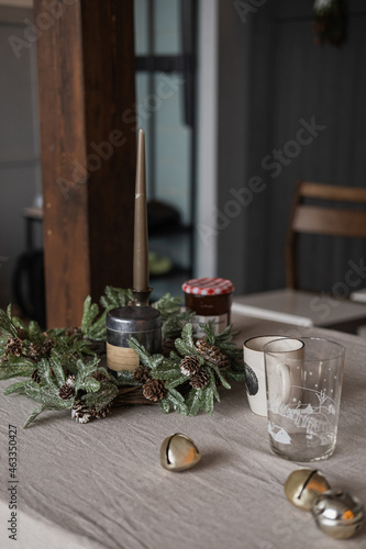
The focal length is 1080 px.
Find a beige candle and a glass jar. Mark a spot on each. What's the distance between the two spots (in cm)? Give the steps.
Beige candle: at (141, 222), depth ≈ 146.0 cm
Glass jar: at (209, 301), depth ≈ 157.7 cm
Difference in the image plane ≈ 14.5 cm
Depth difference = 157.7 − 146.0 = 11.7 cm
Distance = √(difference in the image plane² + depth difference²) = √(14.5² + 11.7²) = 18.6 cm
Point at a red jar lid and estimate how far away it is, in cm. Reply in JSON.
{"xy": [208, 286], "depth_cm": 158.5}
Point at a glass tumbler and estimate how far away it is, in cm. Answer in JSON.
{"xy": [303, 398], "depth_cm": 127.5}
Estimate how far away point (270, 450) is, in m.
1.29
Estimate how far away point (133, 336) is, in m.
1.42
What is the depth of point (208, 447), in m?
1.30
